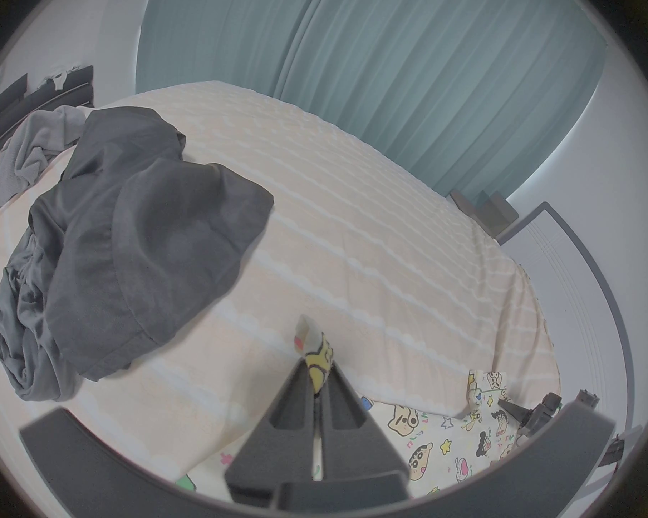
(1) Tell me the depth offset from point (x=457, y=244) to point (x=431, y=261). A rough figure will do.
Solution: -6 inches
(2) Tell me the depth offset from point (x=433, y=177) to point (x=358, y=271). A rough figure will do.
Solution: -33 inches
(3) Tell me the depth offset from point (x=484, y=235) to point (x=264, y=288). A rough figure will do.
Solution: -20 inches
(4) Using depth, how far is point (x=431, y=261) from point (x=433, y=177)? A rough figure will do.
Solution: 41 inches
